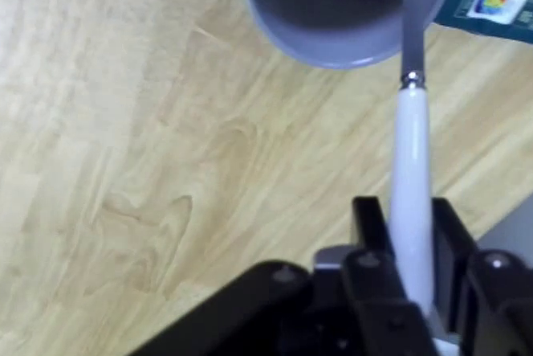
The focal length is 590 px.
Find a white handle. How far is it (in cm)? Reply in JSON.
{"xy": [410, 220], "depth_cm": 15.3}
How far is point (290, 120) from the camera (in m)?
0.450
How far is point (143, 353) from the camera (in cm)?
9.8
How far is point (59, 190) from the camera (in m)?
0.486
